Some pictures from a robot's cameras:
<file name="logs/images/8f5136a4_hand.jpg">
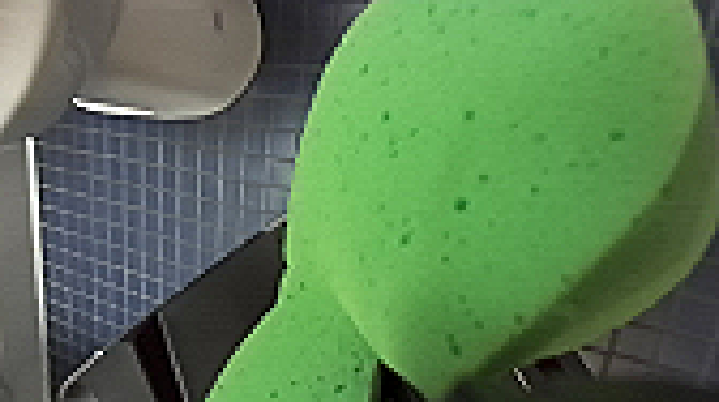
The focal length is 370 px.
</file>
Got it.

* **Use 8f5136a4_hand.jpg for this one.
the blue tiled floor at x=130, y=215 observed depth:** 82.0 centimeters
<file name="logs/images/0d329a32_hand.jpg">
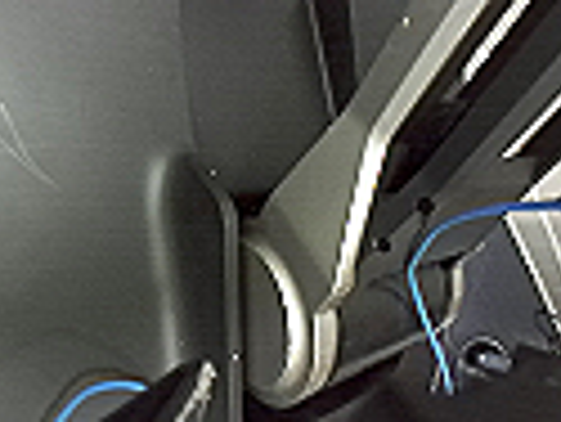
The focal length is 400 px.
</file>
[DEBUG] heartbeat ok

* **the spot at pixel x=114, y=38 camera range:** 26.7 centimeters
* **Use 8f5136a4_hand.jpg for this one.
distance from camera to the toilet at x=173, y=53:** 50.1 centimeters
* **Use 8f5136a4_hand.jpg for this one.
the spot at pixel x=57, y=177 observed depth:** 89.8 centimeters
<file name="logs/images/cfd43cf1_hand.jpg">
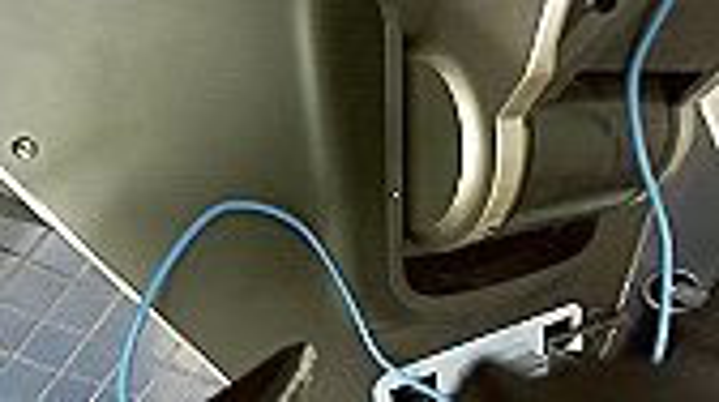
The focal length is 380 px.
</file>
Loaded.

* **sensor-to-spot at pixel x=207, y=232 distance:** 20.8 centimeters
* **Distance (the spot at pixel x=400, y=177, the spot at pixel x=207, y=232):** 11.1 centimeters
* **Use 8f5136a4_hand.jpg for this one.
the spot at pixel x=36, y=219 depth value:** 95.4 centimeters
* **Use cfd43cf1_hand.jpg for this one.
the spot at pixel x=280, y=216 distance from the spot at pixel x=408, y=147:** 8.4 centimeters
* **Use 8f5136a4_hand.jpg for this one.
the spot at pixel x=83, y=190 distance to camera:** 86.9 centimeters
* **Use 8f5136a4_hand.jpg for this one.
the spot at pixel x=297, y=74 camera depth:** 60.9 centimeters
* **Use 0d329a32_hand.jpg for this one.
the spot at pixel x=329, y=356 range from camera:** 24.9 centimeters
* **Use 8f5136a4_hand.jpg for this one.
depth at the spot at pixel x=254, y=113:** 65.2 centimeters
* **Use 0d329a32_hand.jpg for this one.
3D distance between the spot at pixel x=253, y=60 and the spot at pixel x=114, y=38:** 15.0 centimeters
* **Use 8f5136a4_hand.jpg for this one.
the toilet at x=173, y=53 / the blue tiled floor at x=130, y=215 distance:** 46.3 centimeters
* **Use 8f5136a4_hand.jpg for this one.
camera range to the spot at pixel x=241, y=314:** 43.0 centimeters
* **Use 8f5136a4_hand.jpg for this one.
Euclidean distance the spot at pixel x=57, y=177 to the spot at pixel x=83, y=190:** 9.5 centimeters
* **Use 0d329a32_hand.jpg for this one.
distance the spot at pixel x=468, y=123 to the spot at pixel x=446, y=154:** 2.0 centimeters
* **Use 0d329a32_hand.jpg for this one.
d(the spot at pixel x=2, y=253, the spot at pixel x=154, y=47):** 17.2 centimeters
